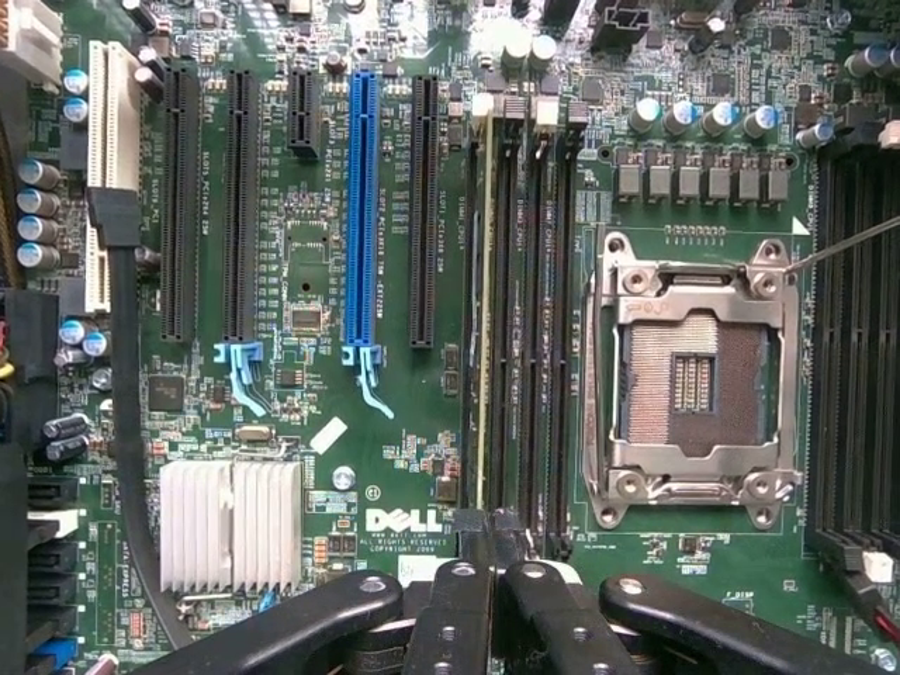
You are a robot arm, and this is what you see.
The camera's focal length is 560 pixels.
How wide should I open the fingers to get around the heatsink at <229, 516>? [mm] No need to be exact. -> 45
